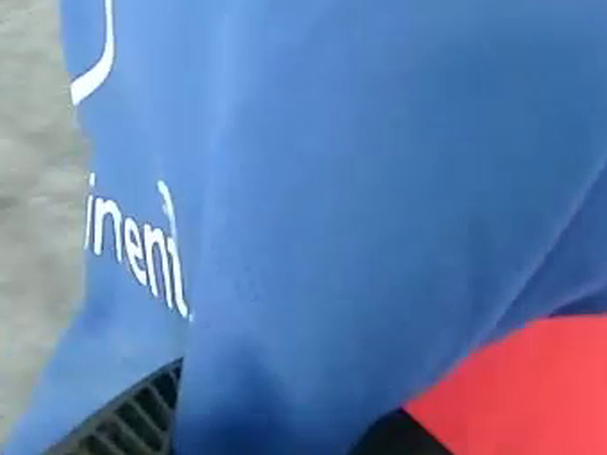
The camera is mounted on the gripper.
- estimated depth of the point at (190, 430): 11.2 centimetres.
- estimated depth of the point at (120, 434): 10.9 centimetres.
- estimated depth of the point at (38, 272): 26.1 centimetres.
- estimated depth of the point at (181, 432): 11.3 centimetres.
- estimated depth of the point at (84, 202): 26.9 centimetres.
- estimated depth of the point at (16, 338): 25.6 centimetres.
